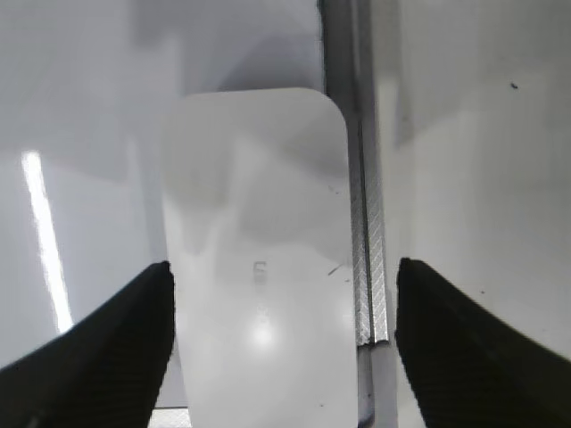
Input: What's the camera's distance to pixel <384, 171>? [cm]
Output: Roughly 17.8 centimetres from the viewpoint.
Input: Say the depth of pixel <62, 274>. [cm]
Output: The camera is 19.1 centimetres from pixel <62, 274>.
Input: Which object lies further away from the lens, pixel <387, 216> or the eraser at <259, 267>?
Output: The more distant is pixel <387, 216>.
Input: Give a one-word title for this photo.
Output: Gripping
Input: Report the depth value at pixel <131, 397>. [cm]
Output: Around 8.8 centimetres.
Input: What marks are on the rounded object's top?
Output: a few small dark marks
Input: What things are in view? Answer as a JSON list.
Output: ["white rounded rectangular object", "two black gripper fingers", "grey strip", "pale surface"]
